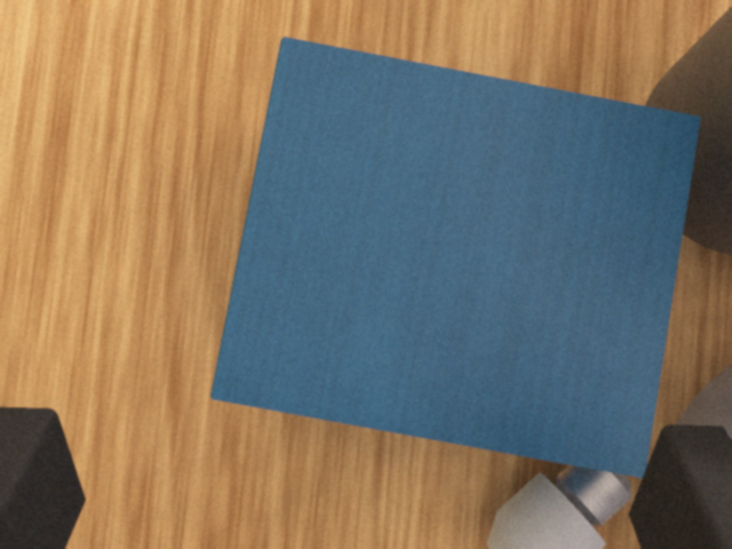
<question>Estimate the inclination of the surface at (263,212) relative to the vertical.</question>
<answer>90 degrees</answer>
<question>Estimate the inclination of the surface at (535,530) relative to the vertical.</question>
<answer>58 degrees</answer>
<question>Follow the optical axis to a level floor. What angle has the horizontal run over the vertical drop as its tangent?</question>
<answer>4 degrees</answer>
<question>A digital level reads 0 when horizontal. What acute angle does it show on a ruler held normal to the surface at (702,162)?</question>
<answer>5 degrees</answer>
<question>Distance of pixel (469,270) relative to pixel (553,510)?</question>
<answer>7 cm</answer>
